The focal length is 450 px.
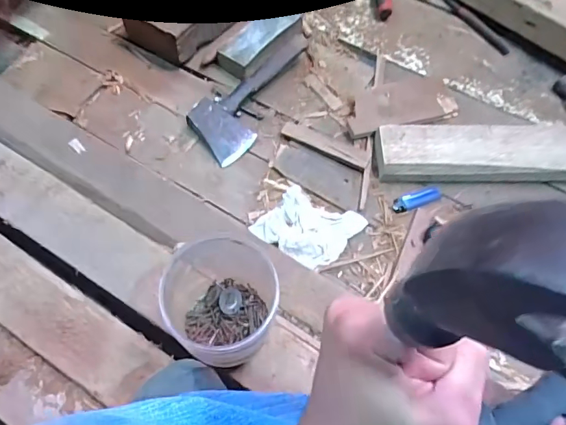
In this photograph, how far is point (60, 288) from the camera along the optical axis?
1.640 feet

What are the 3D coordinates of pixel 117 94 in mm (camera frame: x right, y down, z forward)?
(-286, -204, 775)

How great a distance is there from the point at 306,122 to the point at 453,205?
275 millimetres

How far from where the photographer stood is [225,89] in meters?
0.779

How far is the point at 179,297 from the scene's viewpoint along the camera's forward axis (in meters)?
0.499

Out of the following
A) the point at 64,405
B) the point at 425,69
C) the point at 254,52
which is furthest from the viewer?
the point at 425,69

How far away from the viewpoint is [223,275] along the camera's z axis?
523mm

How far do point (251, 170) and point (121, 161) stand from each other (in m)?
0.218

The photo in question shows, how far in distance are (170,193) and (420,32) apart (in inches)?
24.09

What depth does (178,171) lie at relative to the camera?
0.721 metres

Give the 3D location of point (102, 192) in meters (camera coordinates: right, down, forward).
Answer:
(-0.221, -0.024, 0.547)

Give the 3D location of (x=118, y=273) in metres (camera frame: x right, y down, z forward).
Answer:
(-0.187, 0.070, 0.508)

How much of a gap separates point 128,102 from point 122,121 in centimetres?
4.1

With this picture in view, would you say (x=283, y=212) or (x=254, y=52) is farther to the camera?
(x=254, y=52)

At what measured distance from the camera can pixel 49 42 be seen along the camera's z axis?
817 millimetres

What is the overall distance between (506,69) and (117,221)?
0.754m

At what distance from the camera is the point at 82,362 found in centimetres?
47.1

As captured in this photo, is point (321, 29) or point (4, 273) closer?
point (4, 273)

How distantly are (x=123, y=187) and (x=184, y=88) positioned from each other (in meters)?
0.298

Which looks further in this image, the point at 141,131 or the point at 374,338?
the point at 141,131

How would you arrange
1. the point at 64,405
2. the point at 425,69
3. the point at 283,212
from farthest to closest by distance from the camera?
the point at 425,69, the point at 283,212, the point at 64,405

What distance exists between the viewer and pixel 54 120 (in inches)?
22.95

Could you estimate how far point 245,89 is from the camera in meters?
0.758
